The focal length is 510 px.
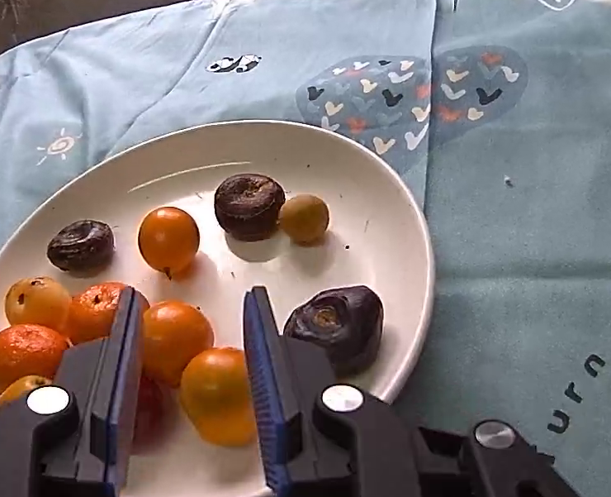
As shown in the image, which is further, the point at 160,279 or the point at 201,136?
the point at 201,136

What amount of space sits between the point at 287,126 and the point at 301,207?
69 mm

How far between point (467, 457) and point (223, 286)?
8.53 inches

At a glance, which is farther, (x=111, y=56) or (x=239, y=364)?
(x=111, y=56)

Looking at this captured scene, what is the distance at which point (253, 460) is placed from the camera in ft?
0.67

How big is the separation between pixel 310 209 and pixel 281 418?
0.21 m

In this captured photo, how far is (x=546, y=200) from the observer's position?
0.26 meters

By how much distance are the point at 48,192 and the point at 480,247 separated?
1.009ft

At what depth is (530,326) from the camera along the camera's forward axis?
0.22 m

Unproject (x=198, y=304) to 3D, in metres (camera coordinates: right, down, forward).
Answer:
(-0.057, 0.031, 0.272)

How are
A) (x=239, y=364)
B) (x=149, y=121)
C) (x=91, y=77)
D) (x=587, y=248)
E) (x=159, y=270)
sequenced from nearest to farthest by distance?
(x=239, y=364) → (x=587, y=248) → (x=159, y=270) → (x=149, y=121) → (x=91, y=77)

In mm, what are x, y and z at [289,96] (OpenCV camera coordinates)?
(-10, -111, 363)

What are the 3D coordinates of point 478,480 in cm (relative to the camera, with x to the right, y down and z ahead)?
(2.7, 3.4, 6.7)

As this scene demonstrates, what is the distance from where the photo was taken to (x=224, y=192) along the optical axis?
0.960 ft

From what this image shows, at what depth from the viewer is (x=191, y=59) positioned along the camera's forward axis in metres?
0.48

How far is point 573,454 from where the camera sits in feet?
0.58

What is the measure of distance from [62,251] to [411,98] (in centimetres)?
24.8

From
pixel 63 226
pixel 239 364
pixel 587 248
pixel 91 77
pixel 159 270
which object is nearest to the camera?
pixel 239 364

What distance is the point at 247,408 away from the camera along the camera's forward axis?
19.8 cm

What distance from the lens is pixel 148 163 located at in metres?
0.33

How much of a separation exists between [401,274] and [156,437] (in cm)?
13.6

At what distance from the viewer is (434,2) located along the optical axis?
43.0 cm

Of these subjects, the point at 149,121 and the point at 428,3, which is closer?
the point at 149,121
